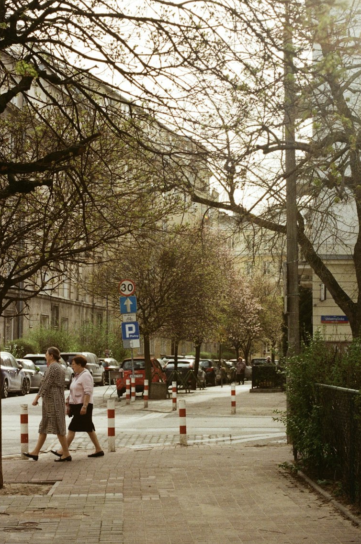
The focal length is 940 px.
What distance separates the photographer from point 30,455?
49.2ft

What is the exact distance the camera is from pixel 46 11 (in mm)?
7350

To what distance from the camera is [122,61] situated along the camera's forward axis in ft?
26.6

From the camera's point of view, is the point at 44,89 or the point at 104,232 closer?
the point at 44,89

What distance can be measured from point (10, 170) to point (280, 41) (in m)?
2.24

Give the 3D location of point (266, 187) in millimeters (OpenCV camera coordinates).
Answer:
(1384, -1365, 15181)

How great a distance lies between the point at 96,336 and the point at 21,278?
46.5 m

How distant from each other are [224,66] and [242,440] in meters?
12.3

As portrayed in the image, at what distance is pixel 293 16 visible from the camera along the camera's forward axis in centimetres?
682

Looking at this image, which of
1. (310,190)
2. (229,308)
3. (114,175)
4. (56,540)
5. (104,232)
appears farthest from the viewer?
(229,308)

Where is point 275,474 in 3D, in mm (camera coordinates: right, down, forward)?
(1303, 2784, 12880)

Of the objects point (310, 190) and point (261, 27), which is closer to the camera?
point (261, 27)

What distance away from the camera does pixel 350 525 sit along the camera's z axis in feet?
29.7

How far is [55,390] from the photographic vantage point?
49.1 ft

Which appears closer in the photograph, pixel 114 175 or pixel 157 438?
pixel 114 175

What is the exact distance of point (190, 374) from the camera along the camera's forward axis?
45.6 metres

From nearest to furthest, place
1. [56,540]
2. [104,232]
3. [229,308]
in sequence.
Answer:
[56,540]
[104,232]
[229,308]

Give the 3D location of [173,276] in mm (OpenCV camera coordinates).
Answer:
(-282, 175, 38157)

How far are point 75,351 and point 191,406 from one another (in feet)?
64.2

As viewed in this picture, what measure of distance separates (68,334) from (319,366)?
141ft

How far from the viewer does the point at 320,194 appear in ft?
62.2

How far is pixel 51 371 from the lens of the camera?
15.0 metres

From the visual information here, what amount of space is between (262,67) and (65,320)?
6406 cm
